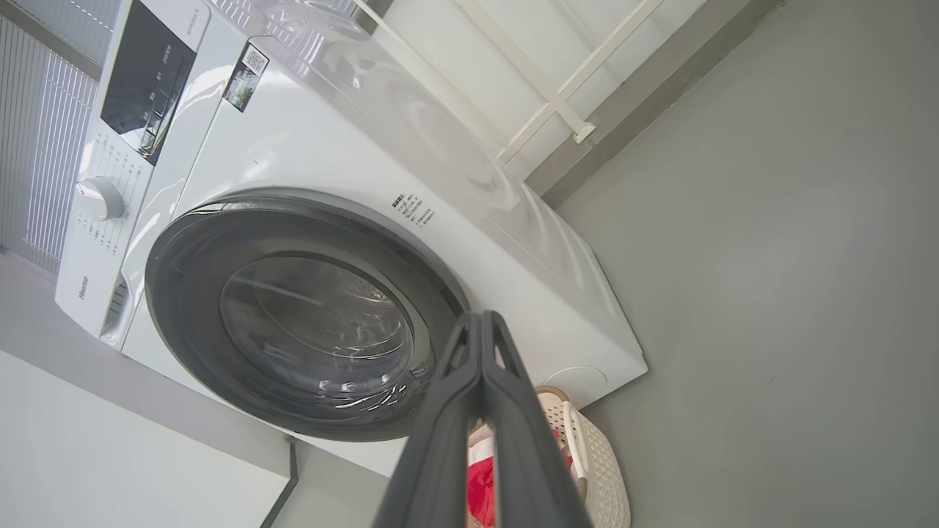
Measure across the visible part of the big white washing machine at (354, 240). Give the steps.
Actual size ≈ 82.5 cm
Edges: (91, 121), (642, 372)
Size in the image = √((642 − 91)² + (372 − 121)²) = 605 px
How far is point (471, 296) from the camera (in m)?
0.507
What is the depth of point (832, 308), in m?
0.445
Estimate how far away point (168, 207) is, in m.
0.454
